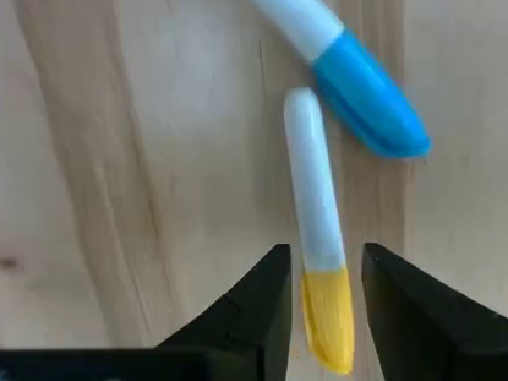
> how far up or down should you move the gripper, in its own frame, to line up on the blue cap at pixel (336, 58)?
2.1 in up
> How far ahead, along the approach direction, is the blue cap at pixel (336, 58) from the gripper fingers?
Around 0.4 in
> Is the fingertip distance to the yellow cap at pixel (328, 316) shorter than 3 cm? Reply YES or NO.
YES
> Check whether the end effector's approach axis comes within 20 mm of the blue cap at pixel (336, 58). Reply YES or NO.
NO
